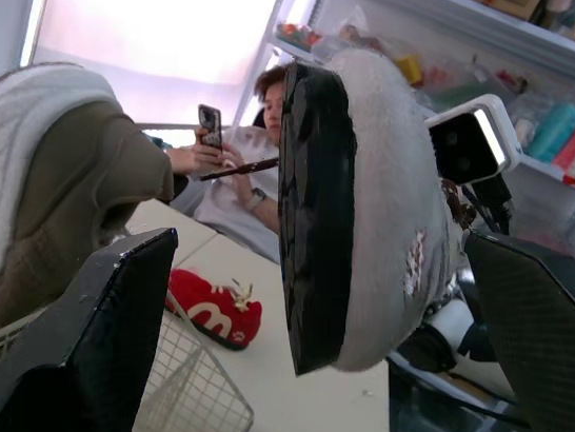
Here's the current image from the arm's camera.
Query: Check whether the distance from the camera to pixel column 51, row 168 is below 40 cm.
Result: yes
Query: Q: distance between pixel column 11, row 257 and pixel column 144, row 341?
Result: 21.9 cm
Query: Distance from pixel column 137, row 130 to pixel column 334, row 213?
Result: 19.4 cm
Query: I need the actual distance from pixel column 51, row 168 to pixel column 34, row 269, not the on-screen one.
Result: 6.5 cm
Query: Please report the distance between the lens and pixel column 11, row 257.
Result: 24.8 cm
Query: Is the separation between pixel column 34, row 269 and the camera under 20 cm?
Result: no
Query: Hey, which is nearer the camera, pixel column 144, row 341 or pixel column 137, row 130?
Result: pixel column 144, row 341
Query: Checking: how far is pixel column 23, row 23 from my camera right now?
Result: 91.8 cm
